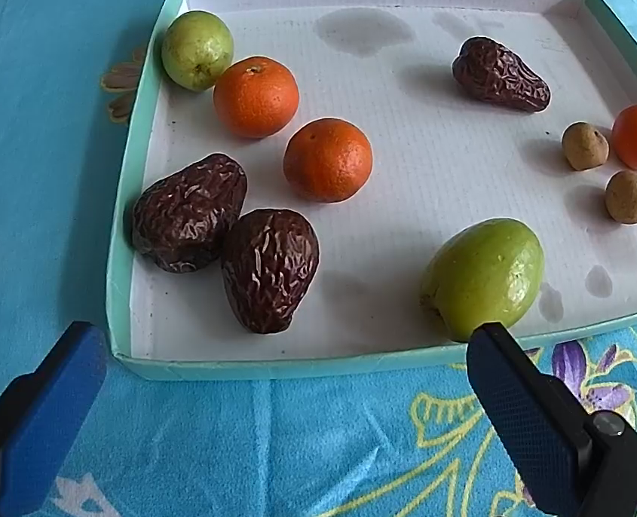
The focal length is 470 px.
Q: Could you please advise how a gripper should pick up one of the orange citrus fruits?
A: Grip it gently around its sides with light, even pressure so the peel isn't bruised or split.
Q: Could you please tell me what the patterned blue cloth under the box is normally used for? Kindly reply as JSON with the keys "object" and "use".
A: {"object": "patterned blue cloth", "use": "covering and protecting a surface such as a table"}
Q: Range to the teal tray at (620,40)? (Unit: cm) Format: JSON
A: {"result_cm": 23.8}
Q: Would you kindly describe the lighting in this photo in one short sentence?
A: The lighting is fairly soft, with faint, diffuse shadows beside the fruit.
